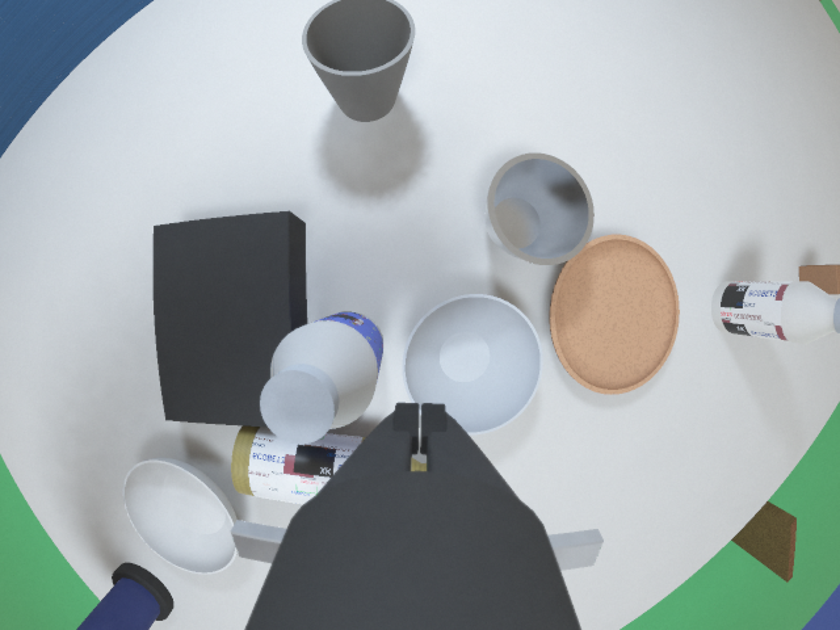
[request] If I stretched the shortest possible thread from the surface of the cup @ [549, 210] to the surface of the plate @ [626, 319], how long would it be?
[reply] approximately 2 centimetres
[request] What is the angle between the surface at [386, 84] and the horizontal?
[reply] approximately 83 degrees
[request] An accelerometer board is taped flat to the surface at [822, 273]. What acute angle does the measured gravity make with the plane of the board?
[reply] approximately 1 degree
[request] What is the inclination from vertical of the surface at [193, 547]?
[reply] approximately 43 degrees
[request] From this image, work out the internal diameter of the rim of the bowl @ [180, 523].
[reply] approximately 13 centimetres
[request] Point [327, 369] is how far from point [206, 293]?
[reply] approximately 15 centimetres
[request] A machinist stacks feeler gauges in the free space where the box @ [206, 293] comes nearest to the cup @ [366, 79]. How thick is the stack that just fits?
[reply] approximately 9 centimetres
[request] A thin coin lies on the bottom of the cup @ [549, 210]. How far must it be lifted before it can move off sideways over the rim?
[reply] approximately 6 centimetres
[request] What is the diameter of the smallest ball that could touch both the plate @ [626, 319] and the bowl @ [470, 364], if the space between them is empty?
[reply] approximately 3 centimetres
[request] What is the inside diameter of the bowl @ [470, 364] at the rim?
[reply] approximately 10 centimetres
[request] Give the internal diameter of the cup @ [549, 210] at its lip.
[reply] approximately 7 centimetres
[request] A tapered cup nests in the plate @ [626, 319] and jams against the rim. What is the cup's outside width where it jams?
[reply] approximately 13 centimetres
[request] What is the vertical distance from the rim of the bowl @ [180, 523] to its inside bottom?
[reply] approximately 4 centimetres
